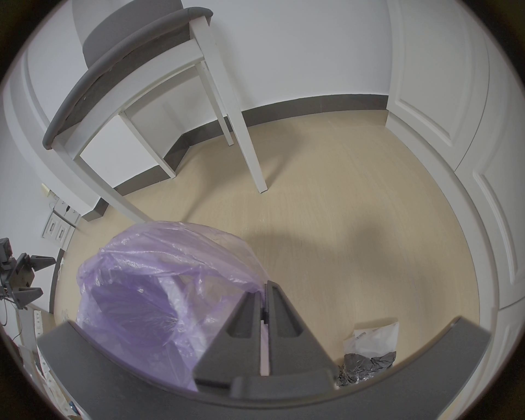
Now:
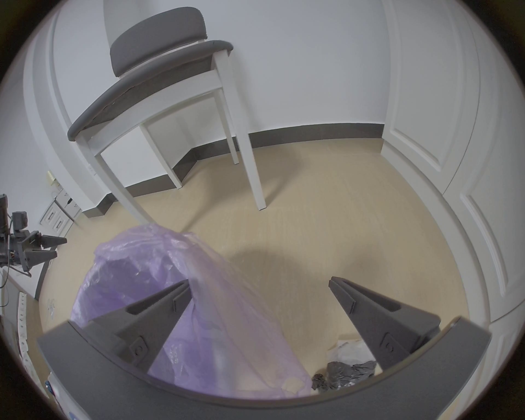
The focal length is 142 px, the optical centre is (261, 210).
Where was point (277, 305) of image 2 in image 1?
[288, 296]
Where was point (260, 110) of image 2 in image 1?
[252, 84]
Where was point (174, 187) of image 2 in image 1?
[167, 177]
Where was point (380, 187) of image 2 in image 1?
[388, 161]
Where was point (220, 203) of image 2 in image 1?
[217, 189]
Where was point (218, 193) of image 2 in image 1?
[215, 178]
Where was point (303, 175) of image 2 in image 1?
[305, 152]
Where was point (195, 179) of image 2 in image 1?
[189, 166]
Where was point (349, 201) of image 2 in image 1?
[357, 178]
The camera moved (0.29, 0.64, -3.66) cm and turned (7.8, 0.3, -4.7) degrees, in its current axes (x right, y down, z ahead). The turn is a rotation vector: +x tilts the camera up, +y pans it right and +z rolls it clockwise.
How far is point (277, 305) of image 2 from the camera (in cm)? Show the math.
Match in image 1: (288, 296)
Lens distortion: too large to triangulate
Depth by eye ~ 26.5 cm
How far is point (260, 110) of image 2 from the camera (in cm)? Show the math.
Match in image 1: (252, 84)
Lens distortion: too large to triangulate
Depth by eye ~ 64.5 cm
